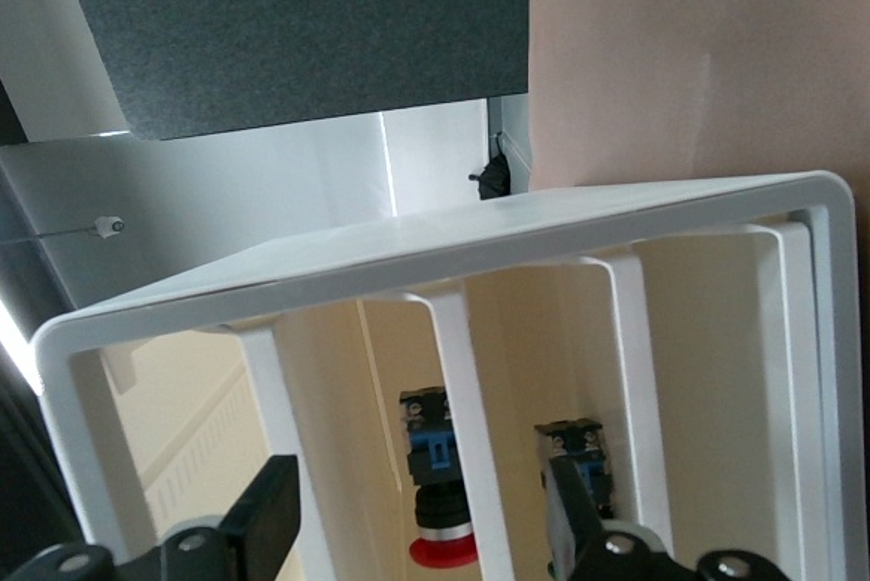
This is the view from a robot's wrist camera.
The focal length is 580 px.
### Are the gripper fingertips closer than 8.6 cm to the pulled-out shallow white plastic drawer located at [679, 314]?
No.

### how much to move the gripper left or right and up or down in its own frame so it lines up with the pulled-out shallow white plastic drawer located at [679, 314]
Right by 12.7 cm and up by 3.3 cm.

